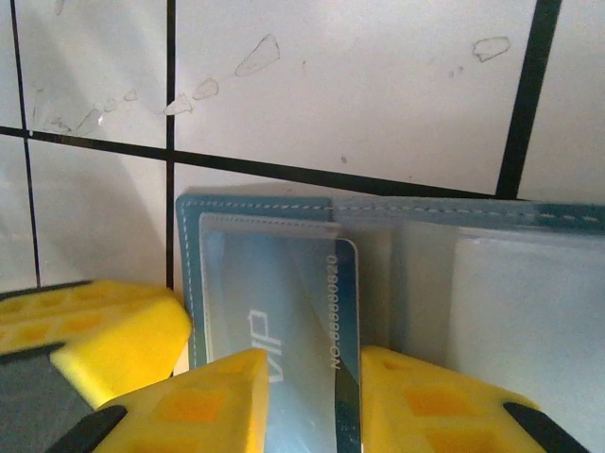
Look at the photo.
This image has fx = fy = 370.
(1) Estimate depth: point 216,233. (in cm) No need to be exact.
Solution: Roughly 11 centimetres.
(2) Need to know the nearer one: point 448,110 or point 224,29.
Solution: It's point 448,110.
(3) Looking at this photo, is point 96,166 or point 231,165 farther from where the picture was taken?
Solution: That's point 96,166.
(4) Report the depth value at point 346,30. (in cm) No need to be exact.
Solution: Roughly 9 centimetres from the viewpoint.
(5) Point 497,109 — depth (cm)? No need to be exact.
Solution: Close to 7 centimetres.
